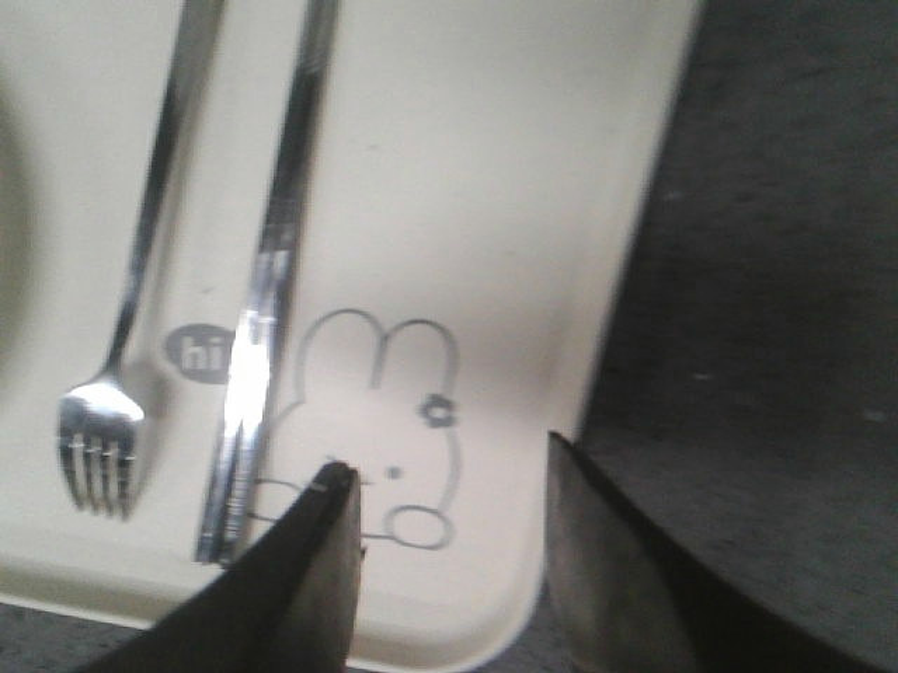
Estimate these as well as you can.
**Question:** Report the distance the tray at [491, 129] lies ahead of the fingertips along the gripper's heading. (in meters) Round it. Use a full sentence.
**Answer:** The forward distance from the fingertips along the tool axis to the tray at [491, 129] is 0.10 m.

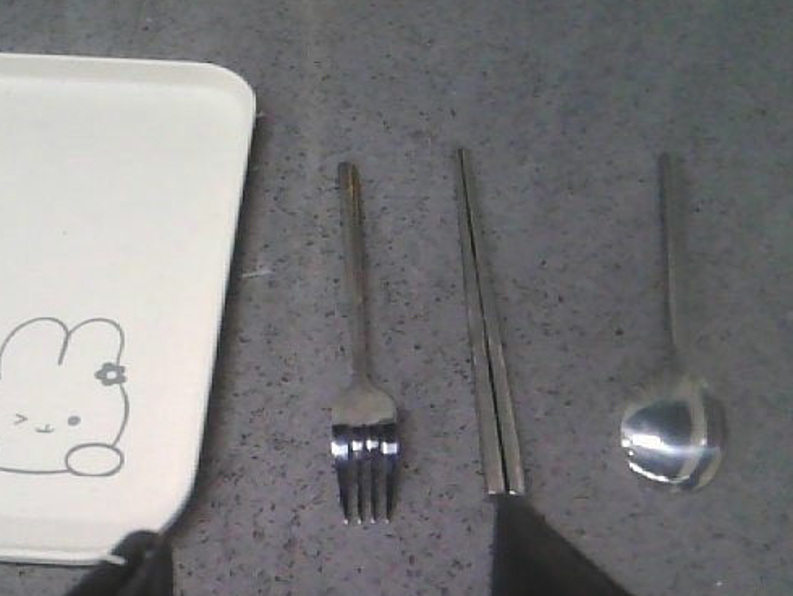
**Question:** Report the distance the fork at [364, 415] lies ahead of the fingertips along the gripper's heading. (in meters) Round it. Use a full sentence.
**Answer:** The forward distance from the fingertips along the tool axis to the fork at [364, 415] is 0.17 m.

